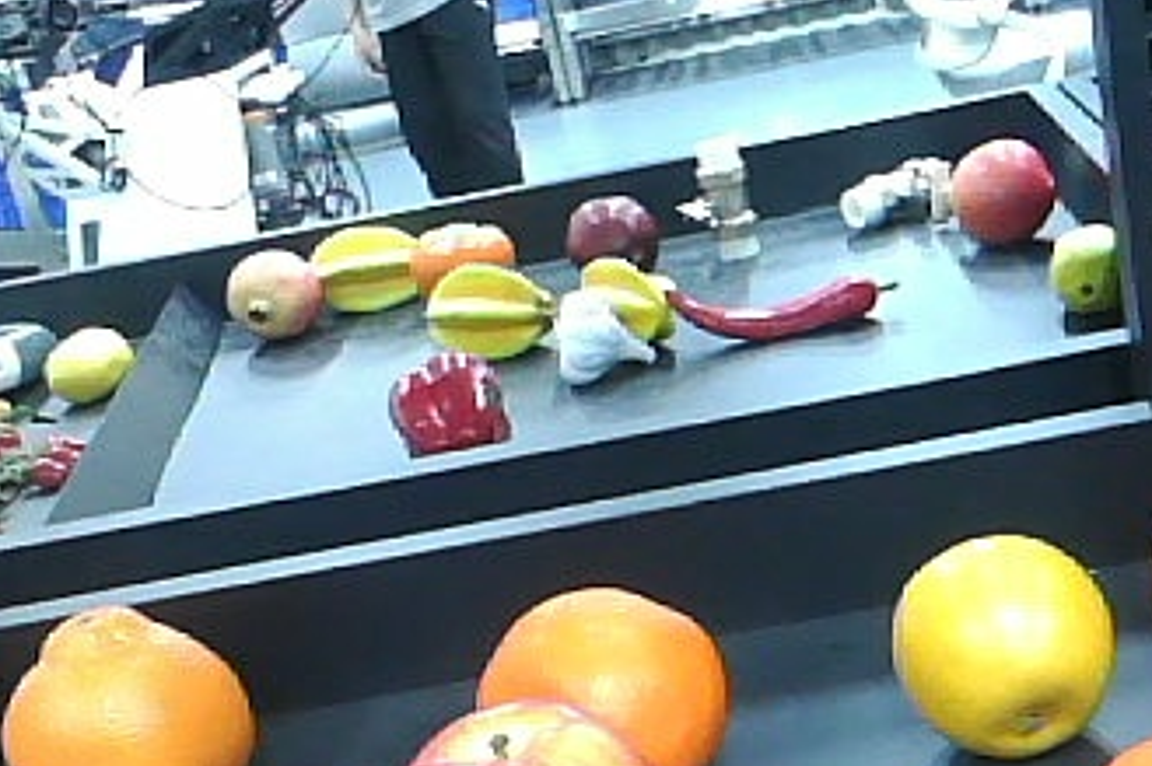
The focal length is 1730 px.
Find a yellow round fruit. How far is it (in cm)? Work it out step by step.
Pixel: (1003, 645)
Edges: (894, 647), (1115, 647)
Apparent size = 1115 - 894 = 221 px
Real size ≈ 8.4 cm
Distance from the camera = focal length · real size / apparent size = 1730 · 8.4 / 221 = 65.8 cm
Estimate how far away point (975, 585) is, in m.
0.66
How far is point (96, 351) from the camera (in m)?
1.42
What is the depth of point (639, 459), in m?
0.92
